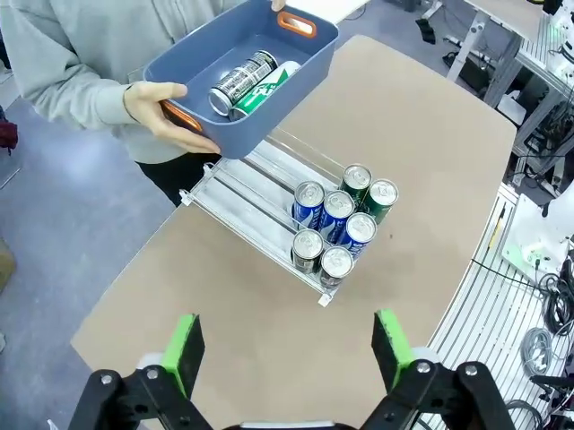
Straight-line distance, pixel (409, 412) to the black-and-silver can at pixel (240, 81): eighteen inches.
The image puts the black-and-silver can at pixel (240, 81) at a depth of seventeen inches.
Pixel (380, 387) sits twenty-one inches from the camera.
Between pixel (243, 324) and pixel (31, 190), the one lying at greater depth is pixel (31, 190).
